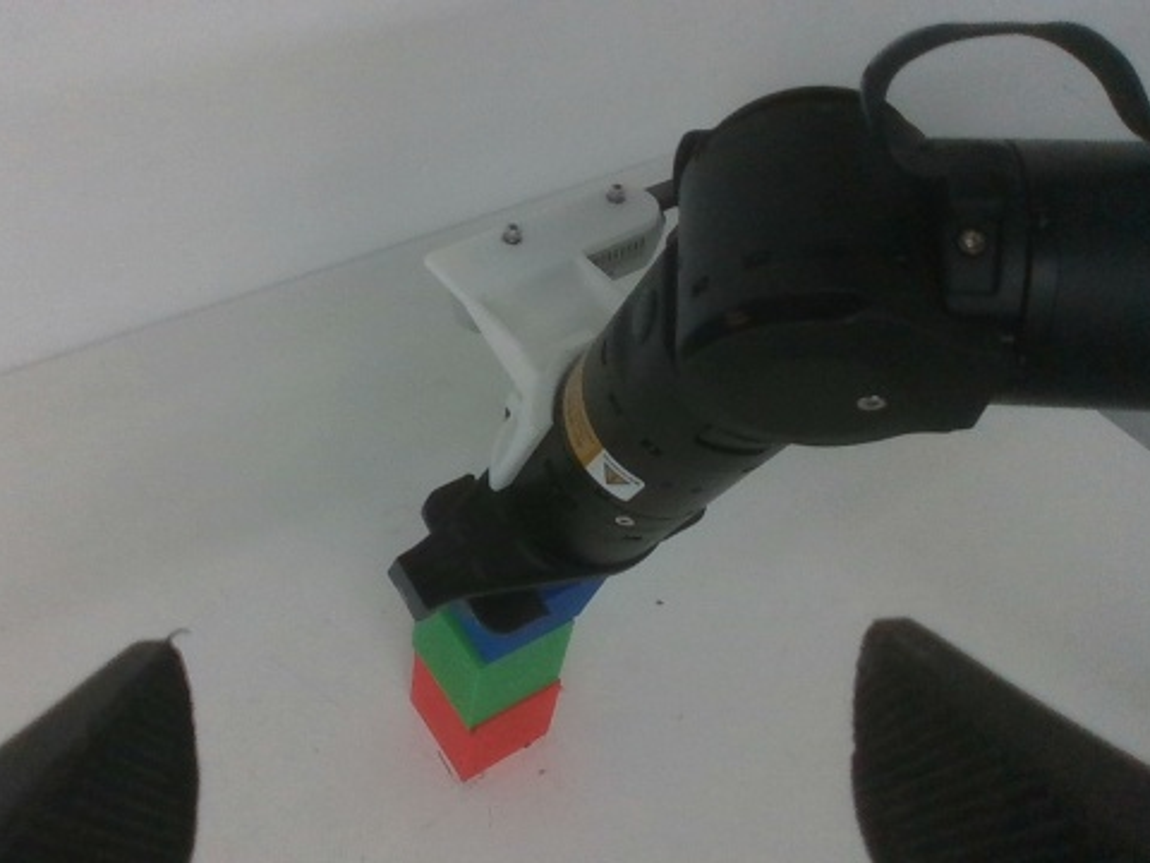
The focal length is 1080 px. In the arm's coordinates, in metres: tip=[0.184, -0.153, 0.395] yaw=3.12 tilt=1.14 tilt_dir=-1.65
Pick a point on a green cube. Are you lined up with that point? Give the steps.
Green cube: pixel (485, 686)
Where the gripper would land, going straight down: below the image
Error right in the image: about 0.023 m
Error up in the image: about 0.174 m
Image right, in the arm's axes = (cos(yaw), sin(yaw)) = (cos(3.12), sin(3.12)) = (-1.000, 0.022)
Image up, in the arm's axes = (-sin(yaw), cos(yaw)) = (-0.022, -1.000)
Move = error right * image right + error up * image up = 0.023 * (-1.000, 0.022) + 0.174 * (-0.022, -1.000) = (-0.027, -0.173) m
New position = tip + move = (0.184, -0.153) + (-0.027, -0.173) = (0.157, -0.326) m
Distance to move = sqrt((-0.027)^2 + (-0.173)^2) = 0.175 m
Lined up (within 0.02 m)? 0.175 >= 0.02, so no
